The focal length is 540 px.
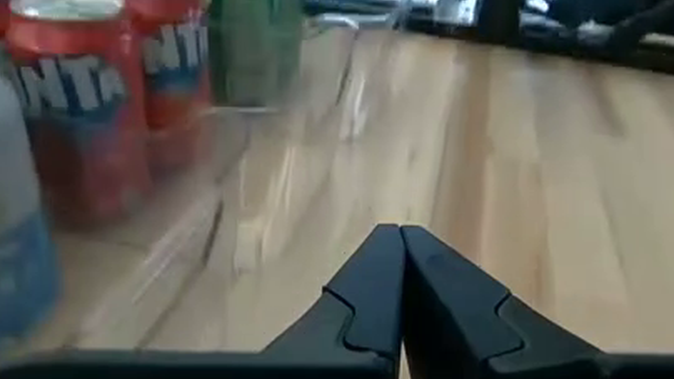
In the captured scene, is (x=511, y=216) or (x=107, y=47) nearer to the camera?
(x=107, y=47)

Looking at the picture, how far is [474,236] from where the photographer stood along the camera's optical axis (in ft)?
1.162

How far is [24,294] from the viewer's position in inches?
9.93

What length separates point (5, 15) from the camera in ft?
0.957

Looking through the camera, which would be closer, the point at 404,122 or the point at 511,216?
the point at 511,216

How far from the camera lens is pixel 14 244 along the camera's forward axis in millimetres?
237

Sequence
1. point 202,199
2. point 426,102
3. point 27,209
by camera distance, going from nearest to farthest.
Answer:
point 27,209
point 202,199
point 426,102

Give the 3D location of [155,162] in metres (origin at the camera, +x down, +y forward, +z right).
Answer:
(-0.019, 0.374, -0.124)

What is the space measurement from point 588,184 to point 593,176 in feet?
0.051

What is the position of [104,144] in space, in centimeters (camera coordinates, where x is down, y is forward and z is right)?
(-2.5, 30.4, -13.0)

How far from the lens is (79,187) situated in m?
0.319

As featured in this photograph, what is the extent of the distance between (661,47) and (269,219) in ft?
1.956

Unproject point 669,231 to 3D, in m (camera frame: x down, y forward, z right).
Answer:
(0.030, 0.376, 0.236)

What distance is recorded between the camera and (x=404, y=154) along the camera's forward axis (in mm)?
438

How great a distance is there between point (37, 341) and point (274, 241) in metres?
0.134

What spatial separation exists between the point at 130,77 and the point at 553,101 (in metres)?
0.423

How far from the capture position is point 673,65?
652 millimetres

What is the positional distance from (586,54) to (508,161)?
0.328m

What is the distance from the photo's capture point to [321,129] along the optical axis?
1.509ft

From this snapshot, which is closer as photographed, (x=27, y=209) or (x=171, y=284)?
(x=27, y=209)

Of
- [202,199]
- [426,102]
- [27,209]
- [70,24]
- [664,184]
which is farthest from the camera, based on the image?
[426,102]

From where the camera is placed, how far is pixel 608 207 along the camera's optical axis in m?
0.395

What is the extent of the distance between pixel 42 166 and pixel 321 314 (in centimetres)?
29.5
